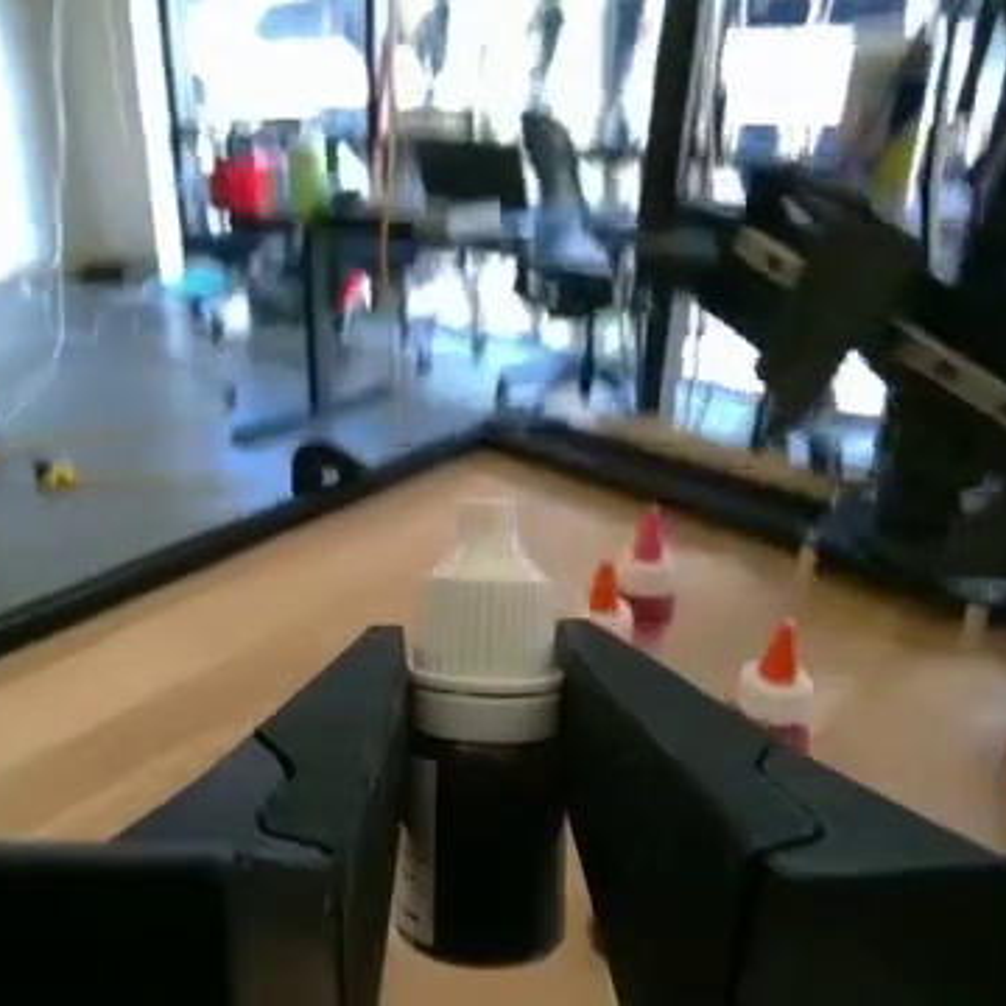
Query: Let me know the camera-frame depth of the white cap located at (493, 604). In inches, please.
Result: approx. 3.7 in
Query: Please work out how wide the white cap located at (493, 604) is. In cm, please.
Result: approx. 1.4 cm
